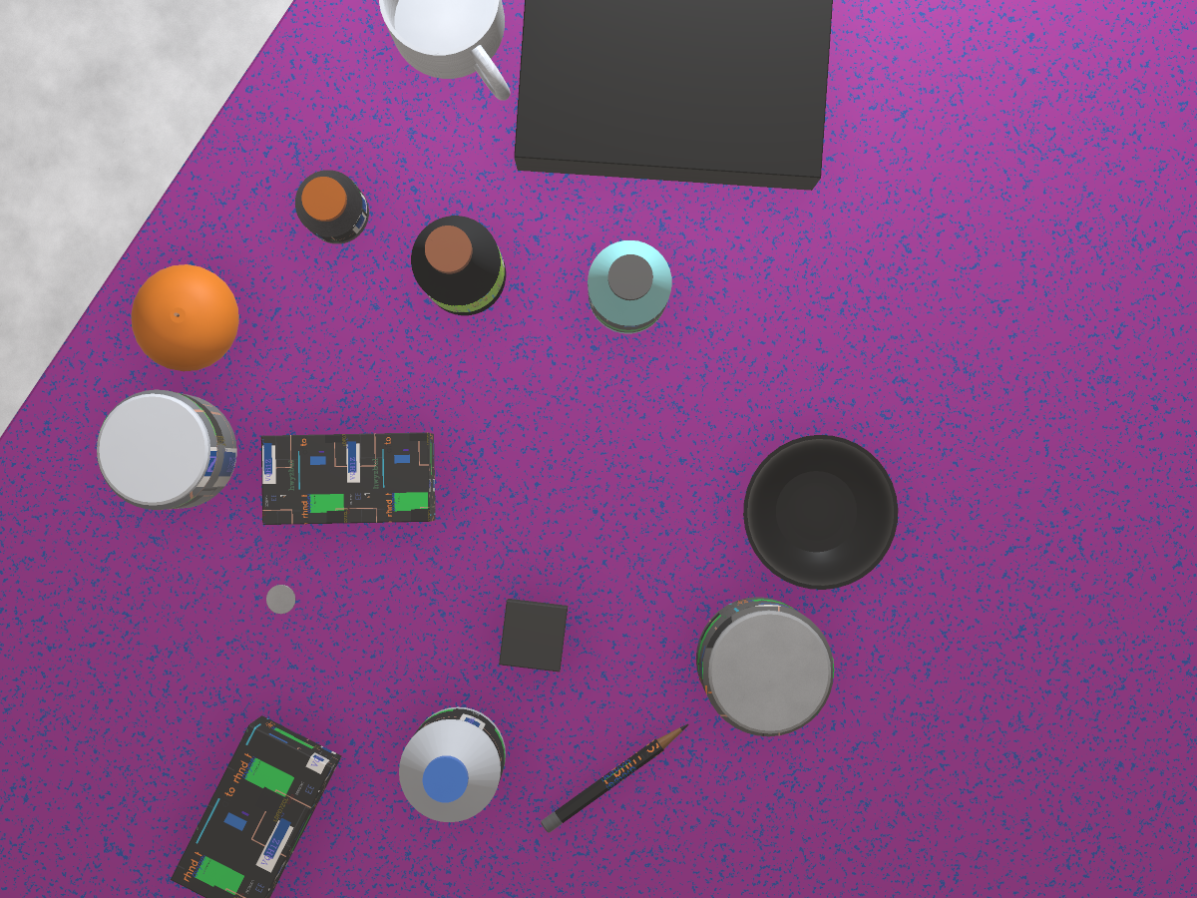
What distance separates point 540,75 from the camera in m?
1.997

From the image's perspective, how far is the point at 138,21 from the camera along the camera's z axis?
2.785 meters

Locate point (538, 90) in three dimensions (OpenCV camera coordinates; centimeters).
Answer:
(-4.2, -25.0, 199.7)

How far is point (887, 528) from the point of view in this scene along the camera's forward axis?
2.045 m

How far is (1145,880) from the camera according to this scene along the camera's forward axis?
6.813ft

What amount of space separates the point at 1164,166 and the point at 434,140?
530mm

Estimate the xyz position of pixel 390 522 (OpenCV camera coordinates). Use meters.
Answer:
(-0.146, 0.051, 2.011)

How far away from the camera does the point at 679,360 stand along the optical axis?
6.826 ft

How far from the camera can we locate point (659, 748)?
2068mm

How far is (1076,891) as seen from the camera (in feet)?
6.812

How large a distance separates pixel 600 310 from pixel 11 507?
1.527 feet

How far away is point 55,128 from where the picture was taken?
2783mm

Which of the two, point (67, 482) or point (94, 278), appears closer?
point (67, 482)

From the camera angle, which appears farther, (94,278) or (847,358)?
(94,278)

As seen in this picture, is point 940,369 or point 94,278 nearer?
point 940,369

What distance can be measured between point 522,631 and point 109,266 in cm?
90.2

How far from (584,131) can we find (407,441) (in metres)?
0.249
